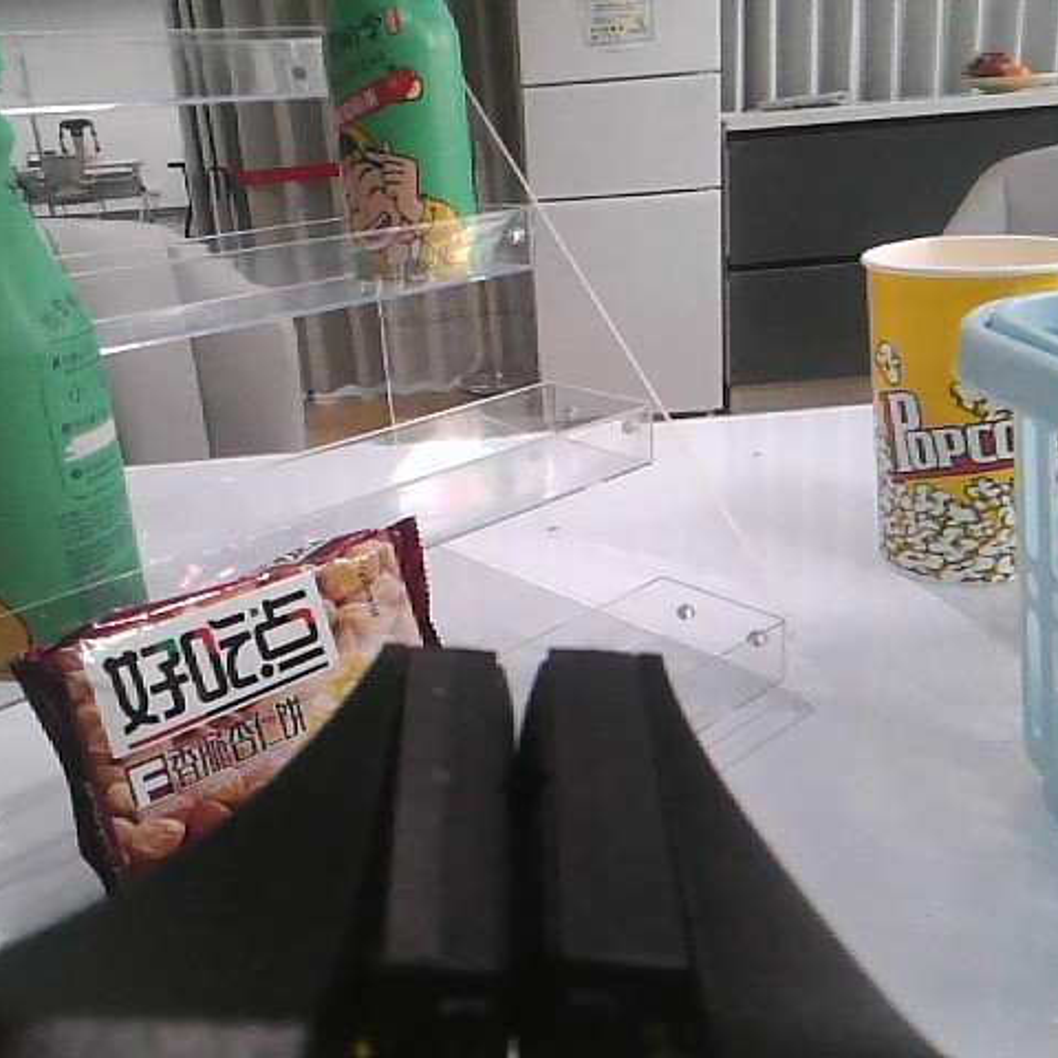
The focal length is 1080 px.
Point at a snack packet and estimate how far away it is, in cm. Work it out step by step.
Position in the image: (175, 704)
Edge pixels: (67, 771), (429, 609)
Size in the image = sqrt((429 - 67)^2 + (771 - 609)^2) = 397 px
True size ≈ 13.1 cm
Depth = focal length * true size / size in the image = 1080 * 13.1 / 397 = 35.6 cm
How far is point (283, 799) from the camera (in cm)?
8.2
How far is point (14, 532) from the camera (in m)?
0.35
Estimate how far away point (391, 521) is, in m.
0.43
